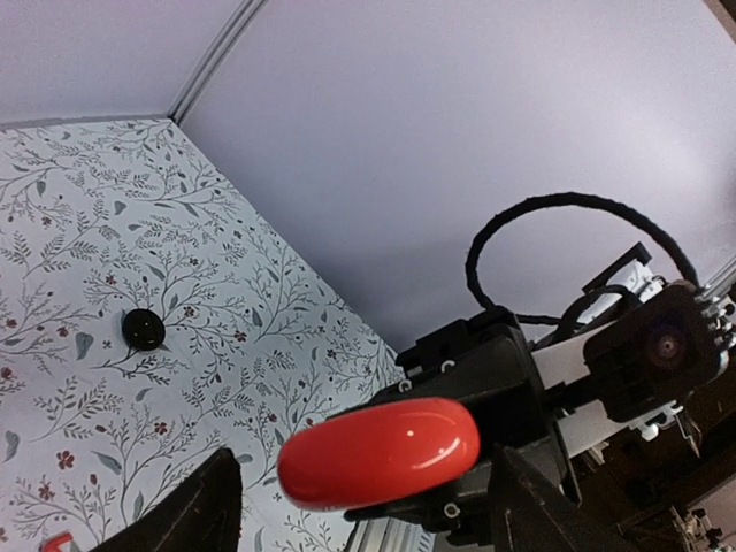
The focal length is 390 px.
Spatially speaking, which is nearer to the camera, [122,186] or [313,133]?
[122,186]

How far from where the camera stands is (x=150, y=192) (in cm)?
53.2

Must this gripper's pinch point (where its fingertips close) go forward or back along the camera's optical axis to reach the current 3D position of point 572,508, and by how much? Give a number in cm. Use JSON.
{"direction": "back", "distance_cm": 3.3}

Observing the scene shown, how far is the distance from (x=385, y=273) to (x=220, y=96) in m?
0.51

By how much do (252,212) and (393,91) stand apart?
340mm

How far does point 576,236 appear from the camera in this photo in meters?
0.63

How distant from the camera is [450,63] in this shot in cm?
60.1

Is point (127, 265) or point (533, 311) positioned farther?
point (533, 311)

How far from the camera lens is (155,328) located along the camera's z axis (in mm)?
380

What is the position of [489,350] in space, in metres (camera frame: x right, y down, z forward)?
(0.046, 0.029, 0.138)

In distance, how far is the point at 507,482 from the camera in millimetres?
81

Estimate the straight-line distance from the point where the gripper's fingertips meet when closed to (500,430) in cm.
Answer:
7.0

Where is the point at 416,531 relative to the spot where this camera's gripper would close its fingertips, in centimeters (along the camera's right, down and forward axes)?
(7.1, 30.4, 35.8)

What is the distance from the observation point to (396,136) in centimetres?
66.7

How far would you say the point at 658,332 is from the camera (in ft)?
0.34

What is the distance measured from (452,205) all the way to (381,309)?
0.817ft

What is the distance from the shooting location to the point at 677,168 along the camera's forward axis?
53.5 centimetres

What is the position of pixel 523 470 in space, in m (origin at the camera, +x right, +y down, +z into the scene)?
(0.037, 0.046, 0.077)

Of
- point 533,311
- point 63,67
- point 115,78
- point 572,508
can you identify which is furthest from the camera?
point 533,311

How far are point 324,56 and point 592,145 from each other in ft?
1.66

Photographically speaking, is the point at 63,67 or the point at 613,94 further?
the point at 613,94

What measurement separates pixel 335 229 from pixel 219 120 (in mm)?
345

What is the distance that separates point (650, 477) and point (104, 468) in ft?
15.53

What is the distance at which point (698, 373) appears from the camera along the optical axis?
0.294ft

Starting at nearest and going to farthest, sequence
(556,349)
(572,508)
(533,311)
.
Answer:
(572,508)
(556,349)
(533,311)

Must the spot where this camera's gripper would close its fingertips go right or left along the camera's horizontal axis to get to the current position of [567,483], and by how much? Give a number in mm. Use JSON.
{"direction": "right", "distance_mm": 81}

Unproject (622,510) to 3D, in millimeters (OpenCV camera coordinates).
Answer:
(2596, 2404, 2846)
